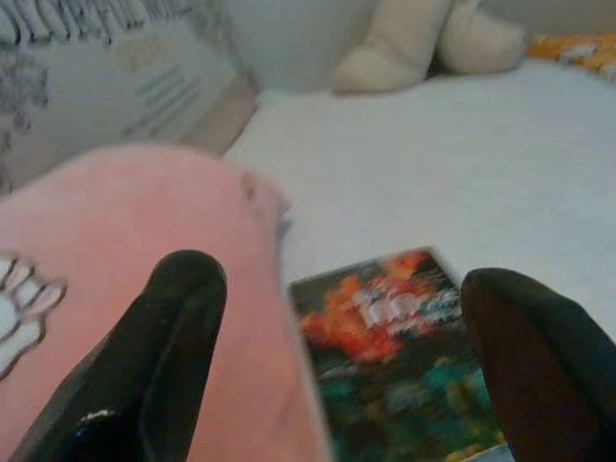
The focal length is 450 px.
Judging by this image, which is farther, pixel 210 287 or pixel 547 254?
pixel 547 254

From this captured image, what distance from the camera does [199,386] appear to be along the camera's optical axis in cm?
8.6

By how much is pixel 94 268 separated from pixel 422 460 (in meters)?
0.219

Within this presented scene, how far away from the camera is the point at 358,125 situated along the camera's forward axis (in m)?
0.869

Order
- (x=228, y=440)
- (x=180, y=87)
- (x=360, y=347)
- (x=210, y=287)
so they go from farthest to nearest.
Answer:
(x=180, y=87)
(x=360, y=347)
(x=228, y=440)
(x=210, y=287)

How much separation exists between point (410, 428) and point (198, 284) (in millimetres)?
237

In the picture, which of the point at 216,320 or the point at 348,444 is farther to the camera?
the point at 348,444

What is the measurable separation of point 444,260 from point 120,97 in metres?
0.483

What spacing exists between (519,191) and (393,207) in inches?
6.10

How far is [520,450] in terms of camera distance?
0.257 feet

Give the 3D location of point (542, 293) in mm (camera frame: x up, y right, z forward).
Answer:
(-11, 42, 80)

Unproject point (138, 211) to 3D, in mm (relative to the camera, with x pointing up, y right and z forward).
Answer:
(13, -118, 310)

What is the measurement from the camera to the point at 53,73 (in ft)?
1.665

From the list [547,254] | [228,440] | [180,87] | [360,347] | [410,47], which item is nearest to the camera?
[228,440]

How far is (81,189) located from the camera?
334 millimetres

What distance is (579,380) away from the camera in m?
0.062

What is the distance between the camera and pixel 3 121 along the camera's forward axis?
16.90 inches

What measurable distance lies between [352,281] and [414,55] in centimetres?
83.7

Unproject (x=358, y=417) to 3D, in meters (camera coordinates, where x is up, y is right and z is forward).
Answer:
(-0.122, 0.033, 0.289)

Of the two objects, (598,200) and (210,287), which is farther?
(598,200)

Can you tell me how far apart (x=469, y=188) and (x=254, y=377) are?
42.6 centimetres

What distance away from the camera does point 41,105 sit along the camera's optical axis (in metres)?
0.478

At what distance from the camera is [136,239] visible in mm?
283
